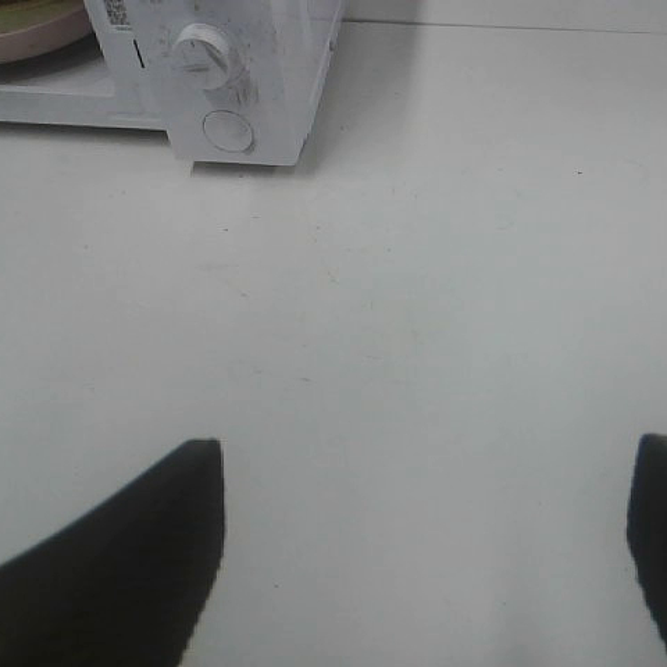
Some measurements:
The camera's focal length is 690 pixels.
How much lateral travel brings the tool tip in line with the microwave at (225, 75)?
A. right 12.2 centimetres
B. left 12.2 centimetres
B
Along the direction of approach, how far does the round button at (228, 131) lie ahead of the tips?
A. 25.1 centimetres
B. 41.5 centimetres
B
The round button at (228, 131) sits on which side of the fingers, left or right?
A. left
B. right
A
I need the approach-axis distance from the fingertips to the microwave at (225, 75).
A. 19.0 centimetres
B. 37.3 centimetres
B
